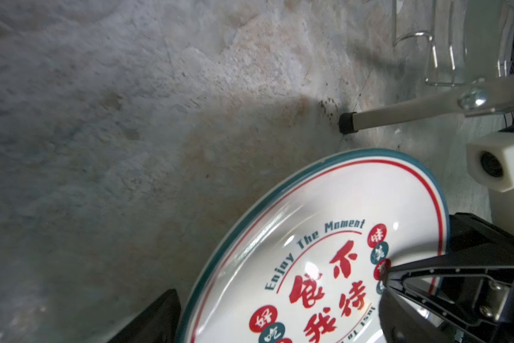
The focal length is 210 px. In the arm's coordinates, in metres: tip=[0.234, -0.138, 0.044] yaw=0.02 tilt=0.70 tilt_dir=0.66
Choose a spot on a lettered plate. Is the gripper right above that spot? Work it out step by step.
Lettered plate: pixel (284, 299)
Where the gripper would land: (262, 284)
Gap right in the picture ≈ 0.019 m
Gap up in the picture ≈ -0.017 m
Picture right, in the arm's axes = (cos(yaw), sin(yaw)) = (cos(0.02), sin(0.02)) = (1.000, 0.020)
Picture up, in the arm's axes = (-sin(yaw), cos(yaw)) = (-0.020, 1.000)
Move = gap right × picture right + gap up × picture up = 0.019 × (1.000, 0.020) + (-0.017) × (-0.020, 1.000) = (0.019, -0.017) m
Goal = tip + move = (0.234, -0.138) + (0.019, -0.017) = (0.253, -0.155) m
Distance to move = √(0.019² + (-0.017)²) = 0.025 m
Lined up (within 0.02 m)? 0.025 ≥ 0.02, so no
